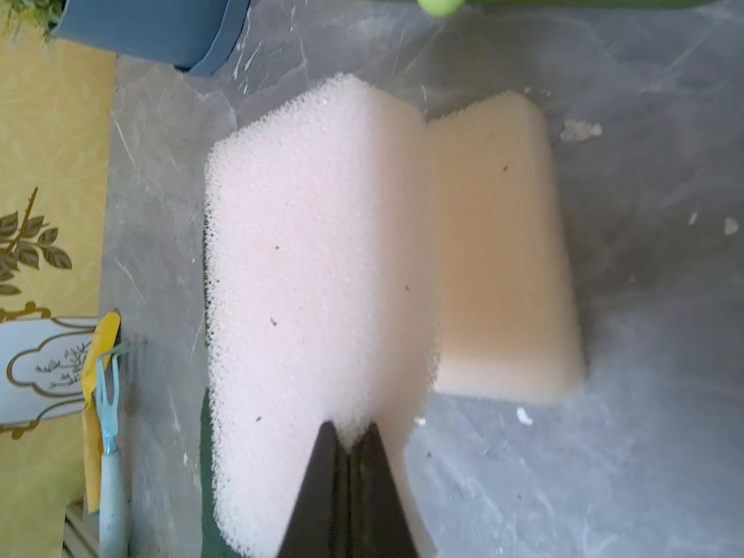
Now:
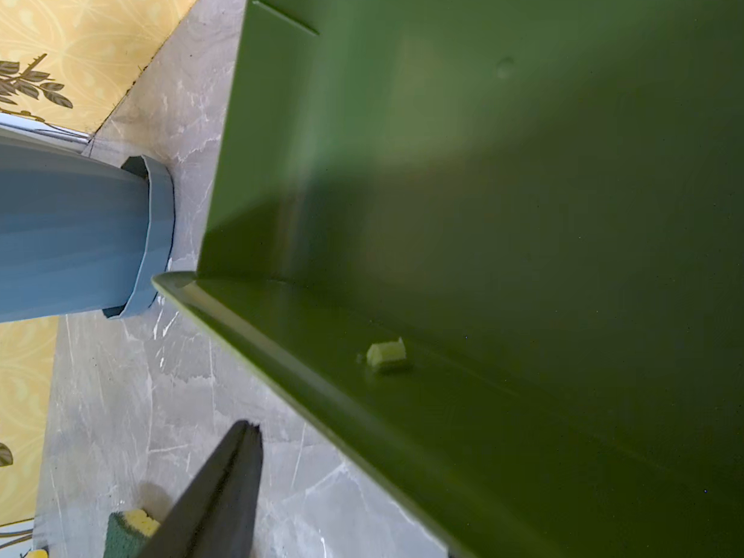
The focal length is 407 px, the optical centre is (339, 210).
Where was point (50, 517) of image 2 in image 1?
[118, 290]
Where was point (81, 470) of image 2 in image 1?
[154, 230]
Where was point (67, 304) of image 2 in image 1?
[164, 35]
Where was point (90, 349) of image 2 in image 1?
[155, 138]
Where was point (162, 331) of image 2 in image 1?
[244, 67]
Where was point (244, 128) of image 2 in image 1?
out of view
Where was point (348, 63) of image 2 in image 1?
out of view
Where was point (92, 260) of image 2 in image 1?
out of view
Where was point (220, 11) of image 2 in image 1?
out of view
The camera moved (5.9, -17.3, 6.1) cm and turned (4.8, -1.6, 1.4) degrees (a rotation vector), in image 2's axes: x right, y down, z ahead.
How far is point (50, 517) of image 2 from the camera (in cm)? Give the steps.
Same point in image 1: (118, 290)
Lens distortion: small, but non-square pixels can throw off triangulation
Estimated depth ≈ 44.9 cm
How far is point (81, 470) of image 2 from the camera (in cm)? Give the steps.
Same point in image 1: (154, 230)
Lens distortion: small, but non-square pixels can throw off triangulation
Estimated depth ≈ 39.5 cm
